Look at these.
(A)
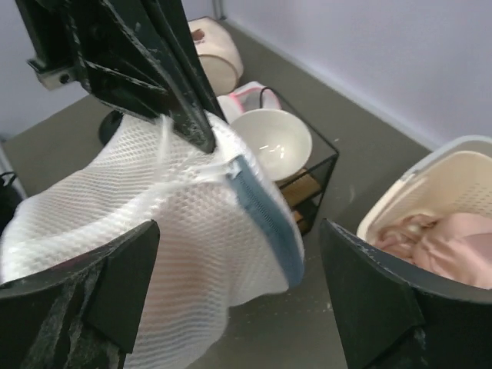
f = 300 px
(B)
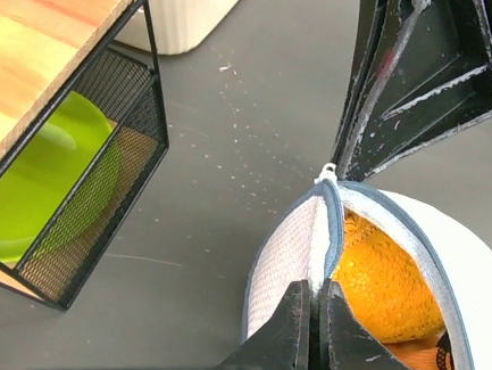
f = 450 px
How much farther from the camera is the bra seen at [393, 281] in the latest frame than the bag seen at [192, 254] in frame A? 5.7 centimeters.
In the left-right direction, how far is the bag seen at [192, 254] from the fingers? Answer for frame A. 2.4 centimeters left.
